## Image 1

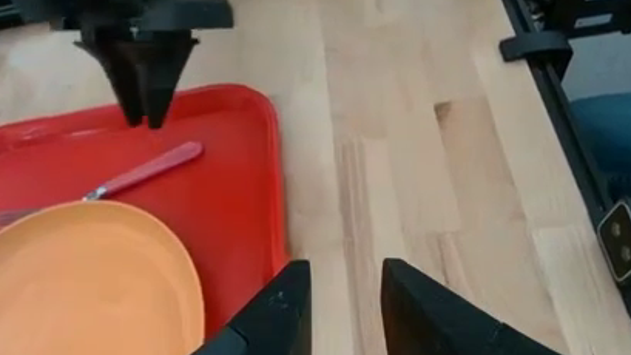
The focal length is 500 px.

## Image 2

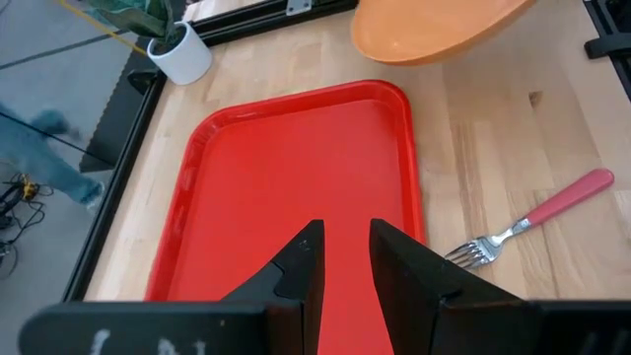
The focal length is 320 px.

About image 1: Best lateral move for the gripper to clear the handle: right.
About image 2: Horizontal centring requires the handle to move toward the left.
